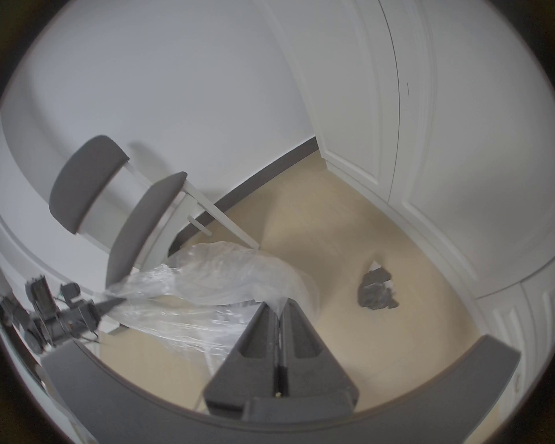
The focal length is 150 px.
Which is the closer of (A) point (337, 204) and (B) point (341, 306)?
(B) point (341, 306)

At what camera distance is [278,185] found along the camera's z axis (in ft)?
2.773

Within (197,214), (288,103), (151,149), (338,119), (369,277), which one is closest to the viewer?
(369,277)

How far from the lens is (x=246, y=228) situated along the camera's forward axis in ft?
2.501

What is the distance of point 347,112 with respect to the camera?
0.339m

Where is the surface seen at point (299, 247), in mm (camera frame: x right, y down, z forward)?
(84, 98, 584)

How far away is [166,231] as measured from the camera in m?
0.335

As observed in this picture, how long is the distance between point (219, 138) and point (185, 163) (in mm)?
212

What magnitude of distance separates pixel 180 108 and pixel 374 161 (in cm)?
77.5

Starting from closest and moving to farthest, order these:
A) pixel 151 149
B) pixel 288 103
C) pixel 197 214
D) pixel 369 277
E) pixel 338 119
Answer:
pixel 369 277 < pixel 338 119 < pixel 151 149 < pixel 288 103 < pixel 197 214

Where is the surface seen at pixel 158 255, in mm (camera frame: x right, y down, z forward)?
(-302, 83, 314)

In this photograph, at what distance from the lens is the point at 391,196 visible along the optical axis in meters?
0.388

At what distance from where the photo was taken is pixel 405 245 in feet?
1.348

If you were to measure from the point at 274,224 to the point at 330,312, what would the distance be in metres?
0.433

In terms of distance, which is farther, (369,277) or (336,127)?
(336,127)

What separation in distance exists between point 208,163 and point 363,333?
0.940m

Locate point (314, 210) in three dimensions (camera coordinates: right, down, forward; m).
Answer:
(0.162, -0.053, 0.649)

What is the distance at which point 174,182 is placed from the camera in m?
0.328

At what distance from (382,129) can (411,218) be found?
25.9 centimetres

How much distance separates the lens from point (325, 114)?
43.7 centimetres

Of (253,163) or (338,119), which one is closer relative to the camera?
(338,119)

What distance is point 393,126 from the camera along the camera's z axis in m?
0.241

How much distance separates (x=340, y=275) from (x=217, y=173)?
748mm
